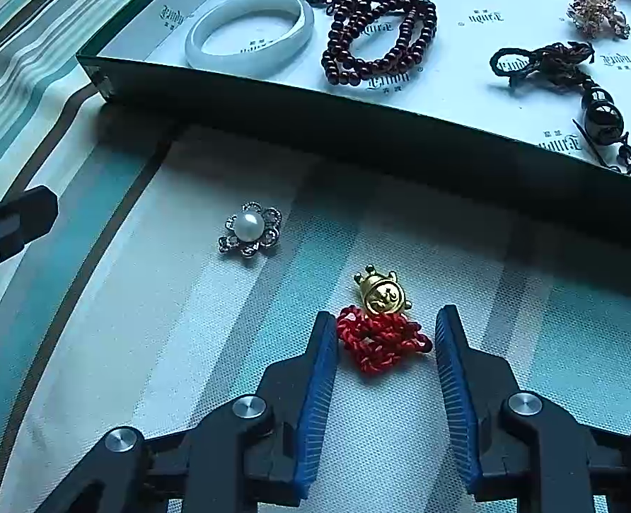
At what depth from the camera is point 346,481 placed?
11.2 cm

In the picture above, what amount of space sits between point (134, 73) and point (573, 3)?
230 mm

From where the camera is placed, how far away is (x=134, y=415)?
13.1 cm

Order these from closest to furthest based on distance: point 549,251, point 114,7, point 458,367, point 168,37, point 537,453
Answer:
1. point 537,453
2. point 458,367
3. point 549,251
4. point 168,37
5. point 114,7

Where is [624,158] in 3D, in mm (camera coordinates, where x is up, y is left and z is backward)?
(37, -120, -134)

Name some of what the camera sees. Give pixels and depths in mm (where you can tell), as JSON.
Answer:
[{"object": "pearl flower brooch", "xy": [250, 229], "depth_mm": 146}, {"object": "black cord pendant", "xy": [566, 76]}, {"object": "white bangle", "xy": [250, 31]}, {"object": "green tray", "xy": [453, 160], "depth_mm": 128}, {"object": "red knot charm", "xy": [380, 330], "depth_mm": 122}]

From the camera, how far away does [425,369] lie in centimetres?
12.1

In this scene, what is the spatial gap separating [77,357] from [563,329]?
0.555 feet

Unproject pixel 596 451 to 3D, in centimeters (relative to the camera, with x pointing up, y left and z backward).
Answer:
(-3.9, -5.1, -6.4)

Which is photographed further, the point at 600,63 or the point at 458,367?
the point at 600,63

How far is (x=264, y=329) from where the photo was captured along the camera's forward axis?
137 millimetres

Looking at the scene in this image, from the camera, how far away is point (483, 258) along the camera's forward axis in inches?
5.21

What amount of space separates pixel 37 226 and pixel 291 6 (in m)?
0.166

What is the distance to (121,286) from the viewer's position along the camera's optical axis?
0.154 metres

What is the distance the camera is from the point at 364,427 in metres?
0.117

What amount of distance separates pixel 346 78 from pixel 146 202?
9.6 cm

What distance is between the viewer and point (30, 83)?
23.3 centimetres

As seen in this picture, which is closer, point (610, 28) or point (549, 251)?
point (549, 251)
